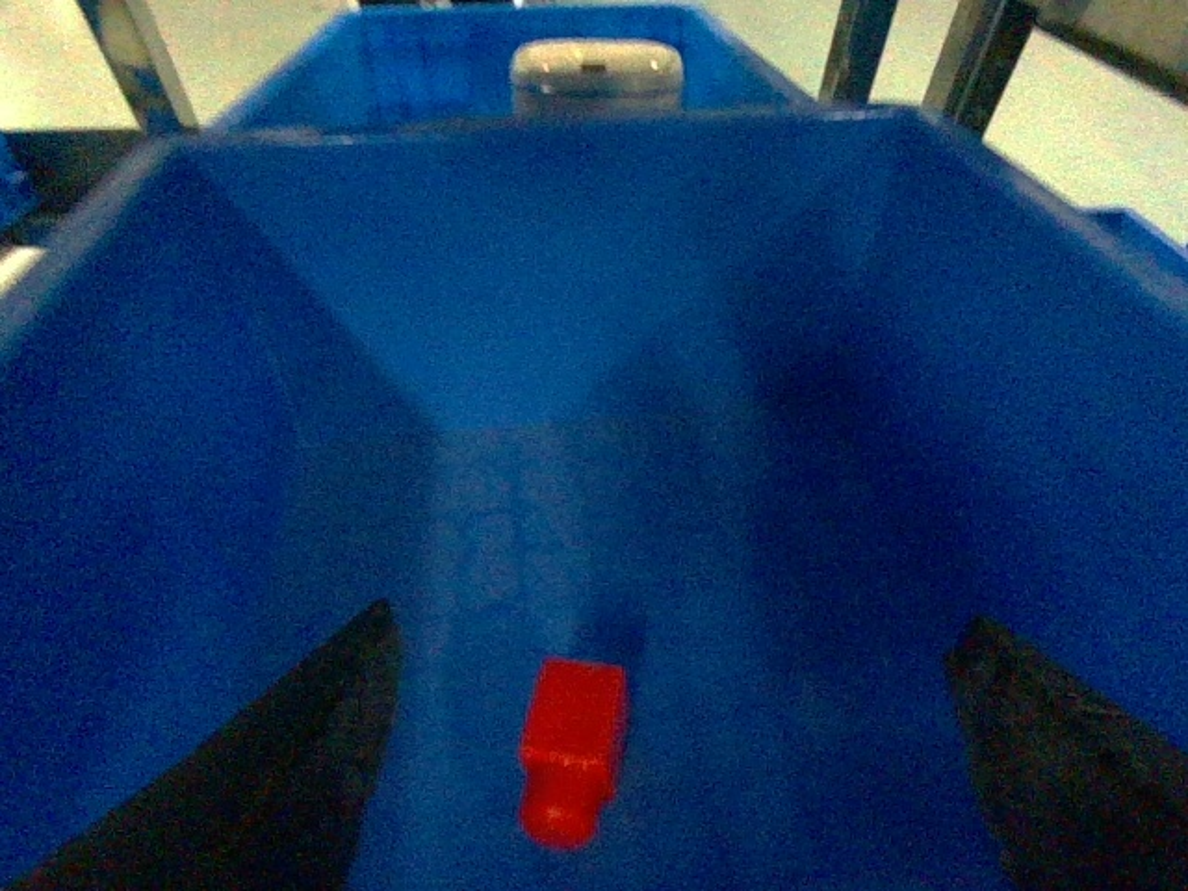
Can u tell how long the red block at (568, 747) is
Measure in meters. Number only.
0.057
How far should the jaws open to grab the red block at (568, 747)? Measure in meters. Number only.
0.032
